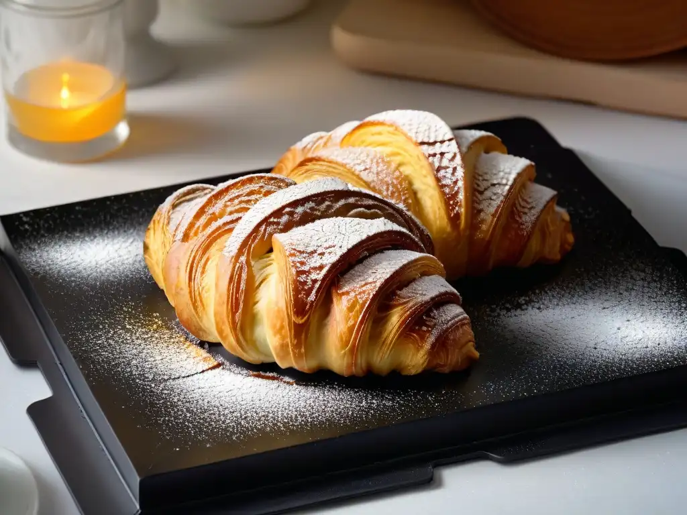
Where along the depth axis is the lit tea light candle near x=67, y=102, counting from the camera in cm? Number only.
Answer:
81.6
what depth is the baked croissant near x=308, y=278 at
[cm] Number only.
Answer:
64.1
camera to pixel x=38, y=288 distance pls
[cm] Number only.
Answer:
70.4
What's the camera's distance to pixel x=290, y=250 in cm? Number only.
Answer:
64.4
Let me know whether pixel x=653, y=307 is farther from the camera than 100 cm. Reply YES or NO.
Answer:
NO
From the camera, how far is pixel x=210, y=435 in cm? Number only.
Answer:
62.6
